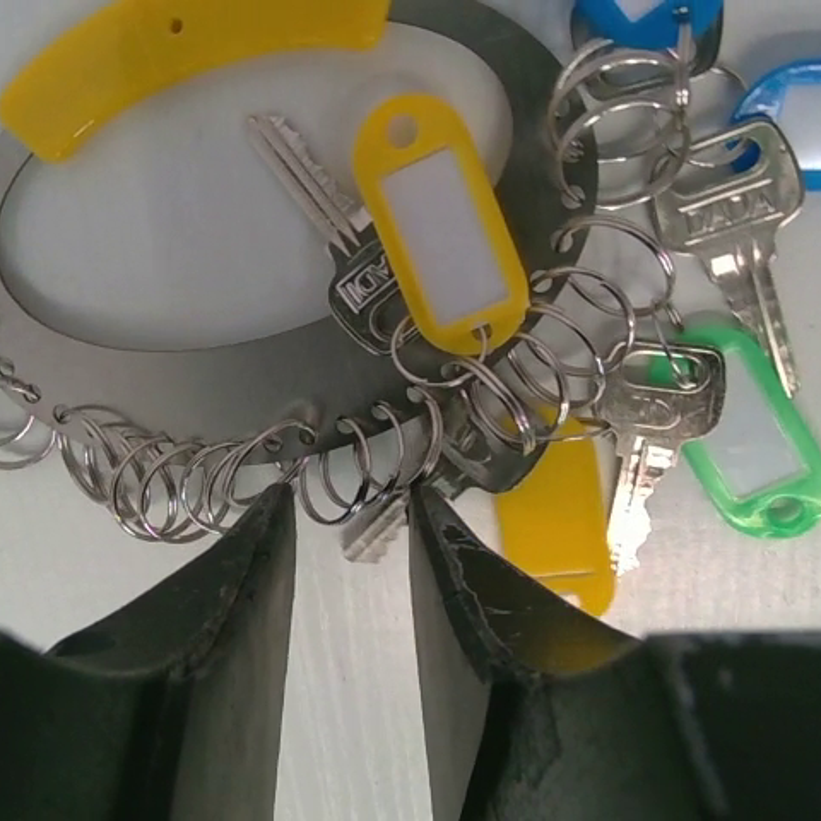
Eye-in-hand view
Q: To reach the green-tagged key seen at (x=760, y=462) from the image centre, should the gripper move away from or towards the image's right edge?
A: towards
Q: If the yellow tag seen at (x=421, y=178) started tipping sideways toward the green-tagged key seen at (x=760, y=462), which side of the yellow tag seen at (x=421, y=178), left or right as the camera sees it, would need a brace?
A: right
